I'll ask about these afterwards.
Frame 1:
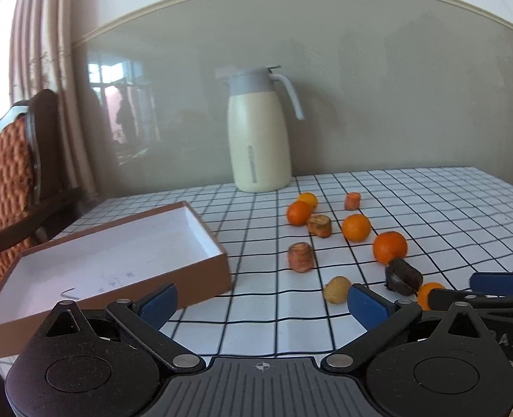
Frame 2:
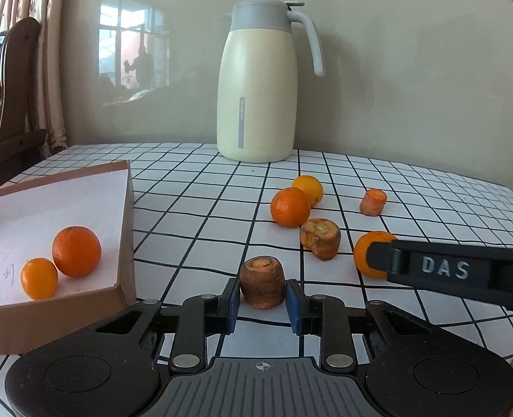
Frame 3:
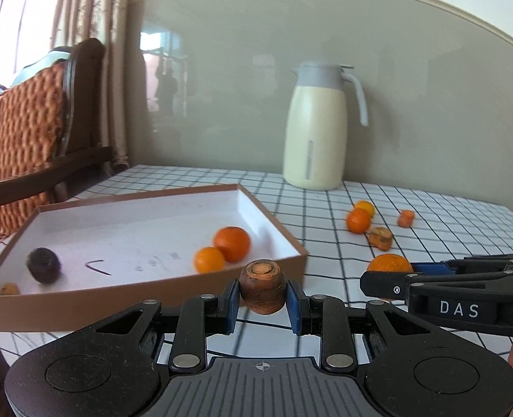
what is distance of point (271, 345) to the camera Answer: It's roughly 18.5 centimetres from the lens.
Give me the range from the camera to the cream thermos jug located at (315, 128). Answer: Around 49.1 centimetres.
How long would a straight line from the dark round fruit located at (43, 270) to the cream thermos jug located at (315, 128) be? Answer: Roughly 50.1 centimetres.
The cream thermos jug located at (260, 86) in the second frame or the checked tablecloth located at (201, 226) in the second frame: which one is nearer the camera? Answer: The nearer one is the checked tablecloth.
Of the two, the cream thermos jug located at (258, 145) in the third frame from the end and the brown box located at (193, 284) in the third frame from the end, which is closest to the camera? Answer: It looks like the brown box is nearer.
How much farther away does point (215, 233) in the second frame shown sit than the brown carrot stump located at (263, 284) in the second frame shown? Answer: 10.3 centimetres farther.
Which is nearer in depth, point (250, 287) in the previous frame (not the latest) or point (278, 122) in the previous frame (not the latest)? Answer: I'd say point (250, 287) in the previous frame (not the latest).
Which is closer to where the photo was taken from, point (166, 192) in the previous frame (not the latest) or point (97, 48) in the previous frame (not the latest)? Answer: Looks like point (166, 192) in the previous frame (not the latest).
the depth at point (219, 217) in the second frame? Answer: About 26.4 centimetres from the camera.
